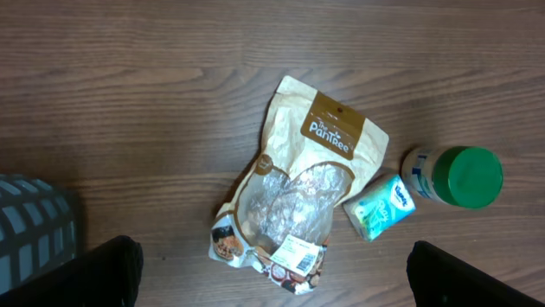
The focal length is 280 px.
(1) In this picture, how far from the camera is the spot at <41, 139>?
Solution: 30.2 cm
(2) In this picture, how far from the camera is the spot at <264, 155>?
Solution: 31.0 cm
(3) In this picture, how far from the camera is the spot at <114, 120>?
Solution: 31.3 cm
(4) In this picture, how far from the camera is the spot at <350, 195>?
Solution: 32.6 cm
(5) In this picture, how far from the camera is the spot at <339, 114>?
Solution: 32.8 cm
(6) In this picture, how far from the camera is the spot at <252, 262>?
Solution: 31.3 cm
